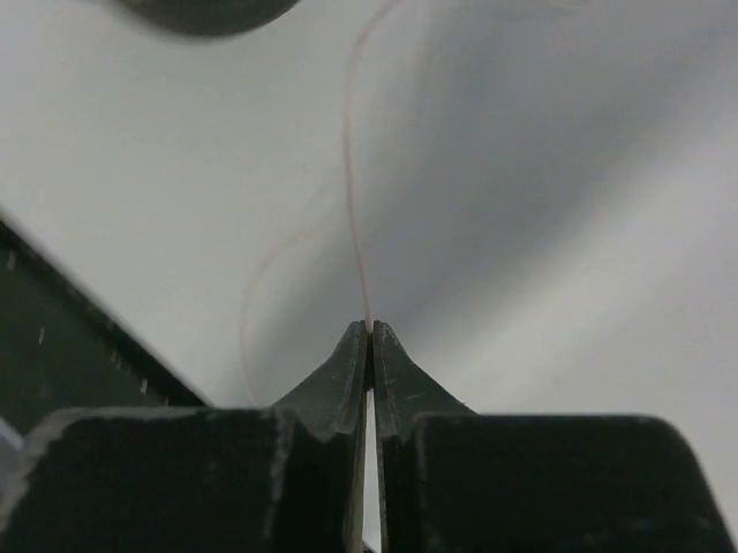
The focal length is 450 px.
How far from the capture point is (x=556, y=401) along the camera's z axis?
0.881ft

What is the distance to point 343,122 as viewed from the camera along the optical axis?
26.2 cm

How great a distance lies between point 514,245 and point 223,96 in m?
0.197

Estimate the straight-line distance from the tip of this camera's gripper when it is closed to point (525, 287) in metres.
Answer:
0.141

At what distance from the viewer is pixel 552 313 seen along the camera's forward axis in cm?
25.9

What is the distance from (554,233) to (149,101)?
10.27 inches

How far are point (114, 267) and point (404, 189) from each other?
0.211 meters

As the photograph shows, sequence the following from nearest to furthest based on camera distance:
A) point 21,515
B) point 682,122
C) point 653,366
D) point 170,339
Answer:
point 21,515
point 682,122
point 653,366
point 170,339

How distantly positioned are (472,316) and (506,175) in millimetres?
83

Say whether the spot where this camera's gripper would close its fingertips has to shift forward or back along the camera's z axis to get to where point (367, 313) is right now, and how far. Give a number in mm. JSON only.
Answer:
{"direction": "forward", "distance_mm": 133}

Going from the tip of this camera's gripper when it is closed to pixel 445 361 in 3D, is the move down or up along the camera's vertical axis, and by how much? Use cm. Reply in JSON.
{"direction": "down", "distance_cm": 3.3}

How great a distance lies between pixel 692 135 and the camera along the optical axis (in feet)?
0.748

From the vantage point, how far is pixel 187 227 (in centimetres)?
29.6

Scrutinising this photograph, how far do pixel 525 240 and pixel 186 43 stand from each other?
23.5cm

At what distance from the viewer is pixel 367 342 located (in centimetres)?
12.1

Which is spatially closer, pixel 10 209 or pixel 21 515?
pixel 21 515

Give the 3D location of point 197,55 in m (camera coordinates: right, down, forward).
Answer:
(-0.108, -0.137, 0.272)

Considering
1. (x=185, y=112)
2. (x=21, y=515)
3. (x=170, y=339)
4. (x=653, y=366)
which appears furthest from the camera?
(x=170, y=339)

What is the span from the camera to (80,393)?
338 mm

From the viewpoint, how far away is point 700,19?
0.218 metres

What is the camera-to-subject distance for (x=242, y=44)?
0.871 feet

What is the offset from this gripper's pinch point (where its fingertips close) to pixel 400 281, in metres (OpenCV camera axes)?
(0.017, -0.016, 0.124)

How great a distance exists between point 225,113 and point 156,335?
6.35 inches

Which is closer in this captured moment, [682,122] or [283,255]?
[682,122]

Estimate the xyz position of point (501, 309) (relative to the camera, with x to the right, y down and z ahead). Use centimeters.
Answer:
(7.4, 1.7, 26.5)

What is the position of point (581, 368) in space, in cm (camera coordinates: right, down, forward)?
(12.1, 5.2, 26.2)

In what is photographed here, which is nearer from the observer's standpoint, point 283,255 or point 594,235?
point 594,235
